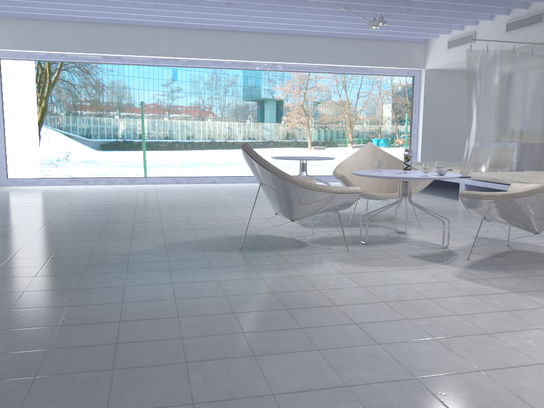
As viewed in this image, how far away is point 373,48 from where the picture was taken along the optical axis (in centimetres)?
875

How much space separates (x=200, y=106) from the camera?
9.94 meters

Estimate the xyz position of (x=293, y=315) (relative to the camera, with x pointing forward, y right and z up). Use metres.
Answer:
(2.32, 0.10, -0.51)

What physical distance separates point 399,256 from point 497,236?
4.15ft

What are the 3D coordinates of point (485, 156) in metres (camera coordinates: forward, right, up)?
(6.35, 2.66, 0.59)

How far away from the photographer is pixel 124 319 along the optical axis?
88.8 inches

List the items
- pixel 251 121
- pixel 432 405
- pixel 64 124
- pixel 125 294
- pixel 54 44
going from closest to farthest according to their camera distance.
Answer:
pixel 432 405
pixel 125 294
pixel 54 44
pixel 64 124
pixel 251 121

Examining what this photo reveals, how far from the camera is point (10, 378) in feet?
5.58

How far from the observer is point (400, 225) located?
15.5 ft

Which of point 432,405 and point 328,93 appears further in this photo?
point 328,93

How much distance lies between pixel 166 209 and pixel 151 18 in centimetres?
341

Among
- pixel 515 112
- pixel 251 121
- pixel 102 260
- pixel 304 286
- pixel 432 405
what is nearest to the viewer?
pixel 432 405

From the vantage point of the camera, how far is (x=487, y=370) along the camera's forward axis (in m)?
1.78

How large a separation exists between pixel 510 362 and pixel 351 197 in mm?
1784

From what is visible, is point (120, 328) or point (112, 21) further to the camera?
point (112, 21)

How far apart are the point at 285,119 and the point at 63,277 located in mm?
7901

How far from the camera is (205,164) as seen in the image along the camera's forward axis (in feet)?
33.2

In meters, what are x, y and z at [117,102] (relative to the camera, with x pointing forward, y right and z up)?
(9.57, -2.89, 1.89)

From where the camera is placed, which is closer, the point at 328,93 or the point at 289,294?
the point at 289,294

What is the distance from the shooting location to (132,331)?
6.95ft

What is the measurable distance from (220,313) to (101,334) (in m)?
0.52

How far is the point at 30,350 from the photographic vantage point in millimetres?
1923

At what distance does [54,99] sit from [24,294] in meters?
7.62
